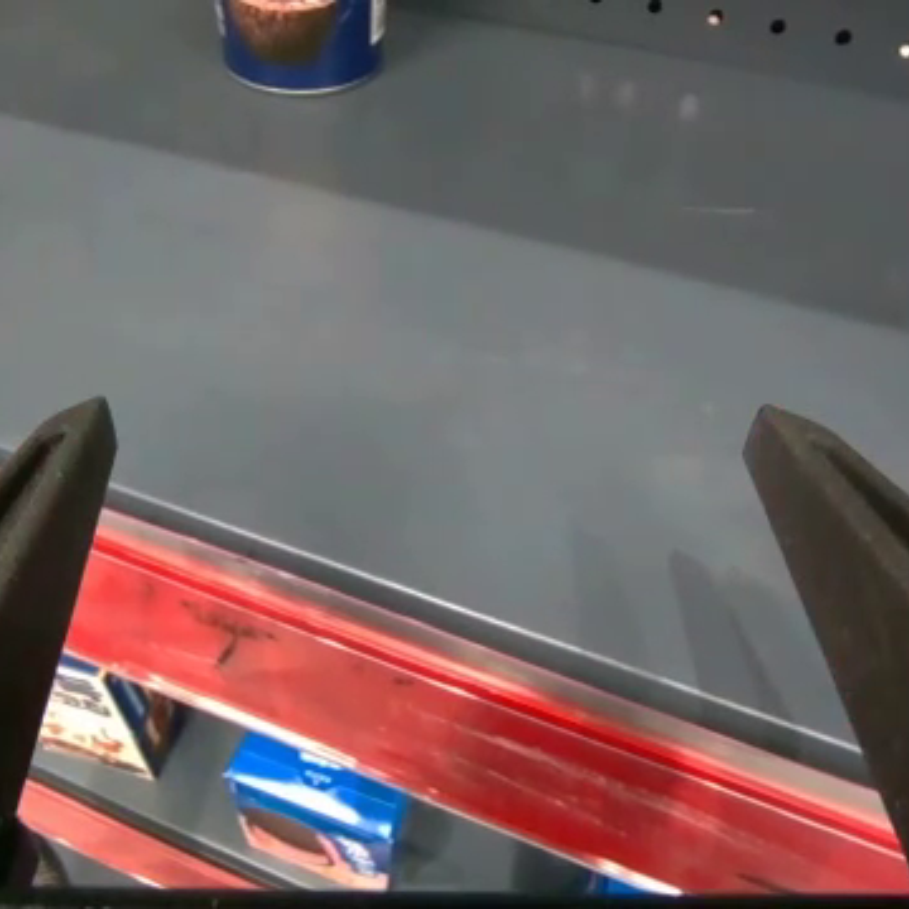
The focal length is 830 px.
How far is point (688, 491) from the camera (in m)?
0.19
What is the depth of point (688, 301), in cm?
22.7
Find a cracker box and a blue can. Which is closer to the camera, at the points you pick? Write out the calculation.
Cracker box: pixel (321, 816), depth ≈ 43.3 cm
Blue can: pixel (299, 41), depth ≈ 28.3 cm
Depths: 28.3 < 43.3
Answer: blue can
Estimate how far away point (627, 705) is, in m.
0.16
